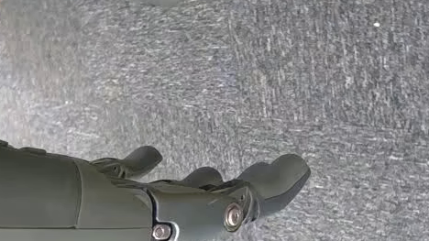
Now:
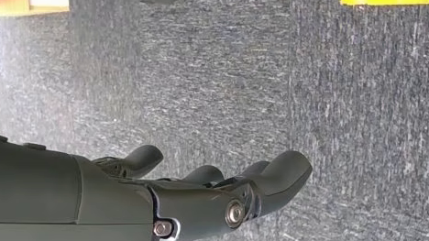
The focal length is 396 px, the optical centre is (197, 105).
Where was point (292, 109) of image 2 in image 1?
[237, 50]
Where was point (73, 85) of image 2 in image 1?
[17, 77]
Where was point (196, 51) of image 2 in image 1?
[135, 14]
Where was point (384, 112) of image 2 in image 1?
[319, 34]
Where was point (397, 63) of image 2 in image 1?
out of view
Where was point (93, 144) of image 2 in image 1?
[49, 132]
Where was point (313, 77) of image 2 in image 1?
[251, 15]
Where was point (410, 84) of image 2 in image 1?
[338, 3]
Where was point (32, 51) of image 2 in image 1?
out of view
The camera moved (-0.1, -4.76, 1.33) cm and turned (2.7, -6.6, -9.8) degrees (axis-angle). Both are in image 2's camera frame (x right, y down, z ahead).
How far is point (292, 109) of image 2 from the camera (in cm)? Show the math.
Match in image 1: (237, 50)
Lens distortion: small
With the camera's turn undone = (237, 50) rotated by (-2.7, 6.6, 9.8) degrees = (291, 80)
Disparity in y = 80 − 109 = -29 px
Pixels from centre = 80 − 105 = -25 px
Depth = (focal length × move down − pixels from centre × move ahead) ÷ disparity = (396 × (-4.76) − (-25) × 1.33) ÷ (-29) = (-1884.96 − (-33.25)) ÷ (-29) = -1851.71 ÷ (-29) = 63.9 cm
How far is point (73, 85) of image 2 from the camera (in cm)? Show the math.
Match in image 1: (17, 77)
Lens distortion: small
With the camera's turn undone = (17, 77) rotated by (-2.7, 6.6, 9.8) degrees = (75, 71)
Disparity in y = 71 − 85 = -14 px
Pixels from centre = 71 − 105 = -34 px
Depth = (focal length × move down − pixels from centre × move ahead) ÷ disparity = (396 × (-4.76) − (-34) × 1.33) ÷ (-14) = (-1884.96 − (-45.22)) ÷ (-14) = -1839.74 ÷ (-14) = 131.4 cm
